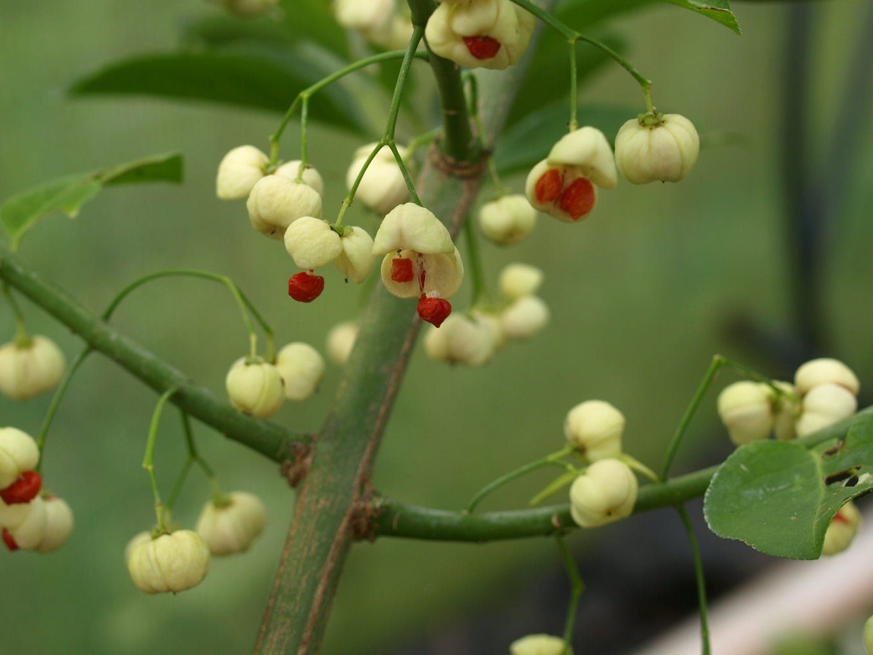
The photo places the green branch near (551, 514) at a depth of 16.5 centimeters.
